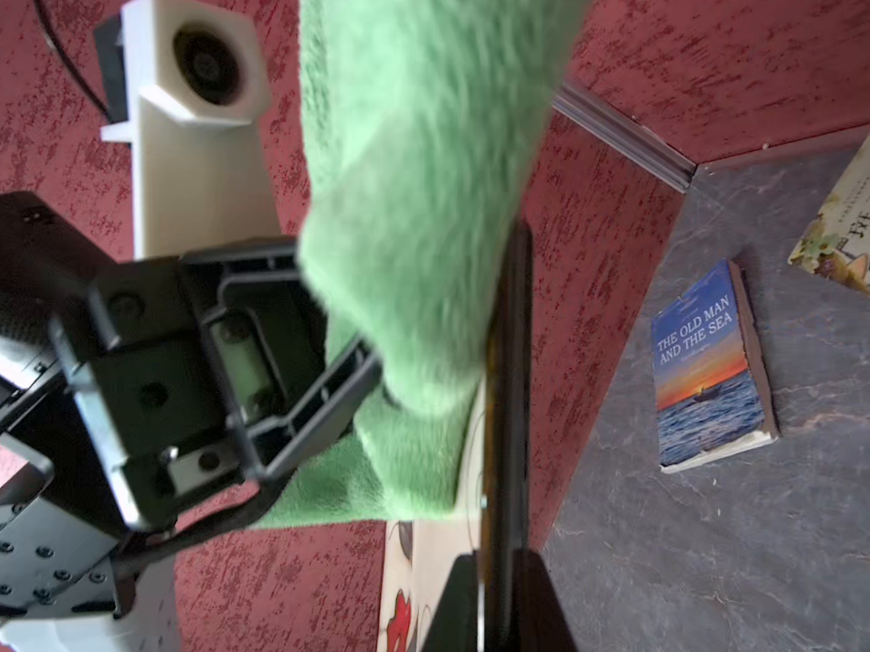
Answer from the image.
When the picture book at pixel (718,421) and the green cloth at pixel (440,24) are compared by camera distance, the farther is the picture book.
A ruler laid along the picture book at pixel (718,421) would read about 20.9 cm.
